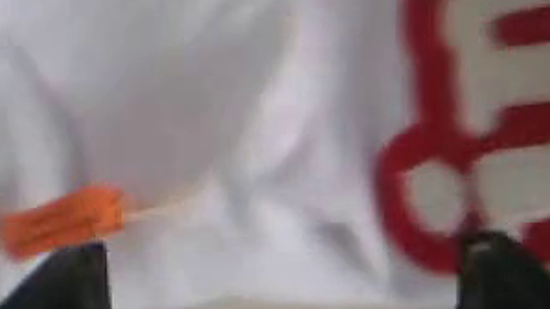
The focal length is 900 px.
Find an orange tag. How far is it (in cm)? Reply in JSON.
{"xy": [63, 219], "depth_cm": 24.3}
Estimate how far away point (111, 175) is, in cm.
26.0
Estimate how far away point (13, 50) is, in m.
0.268
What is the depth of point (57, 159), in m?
0.265
